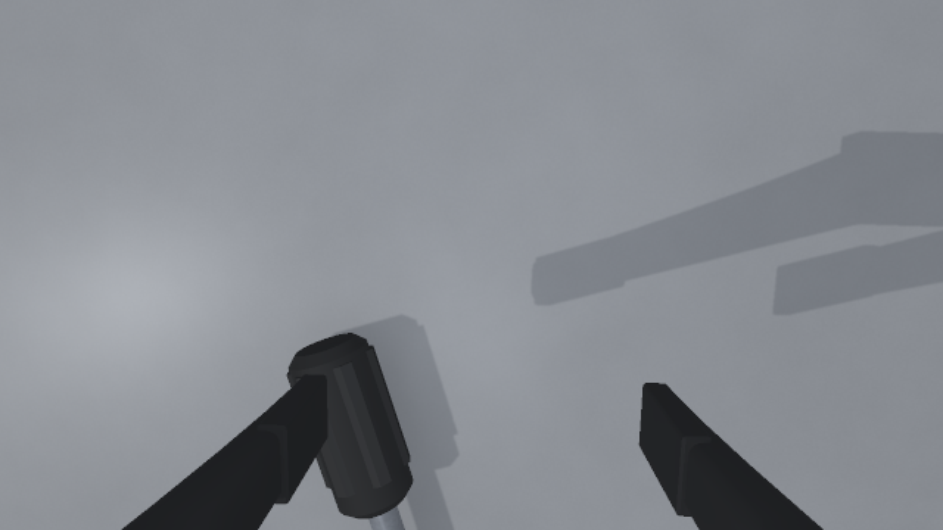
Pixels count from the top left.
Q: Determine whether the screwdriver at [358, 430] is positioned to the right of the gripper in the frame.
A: no
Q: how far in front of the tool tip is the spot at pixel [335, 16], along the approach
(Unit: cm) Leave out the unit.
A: 6.4
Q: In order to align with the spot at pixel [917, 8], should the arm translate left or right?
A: right
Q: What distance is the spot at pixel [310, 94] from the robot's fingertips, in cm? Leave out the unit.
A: 11.1
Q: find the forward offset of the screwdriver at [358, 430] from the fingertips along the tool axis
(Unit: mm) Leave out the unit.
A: 39
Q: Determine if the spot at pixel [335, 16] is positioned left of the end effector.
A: yes
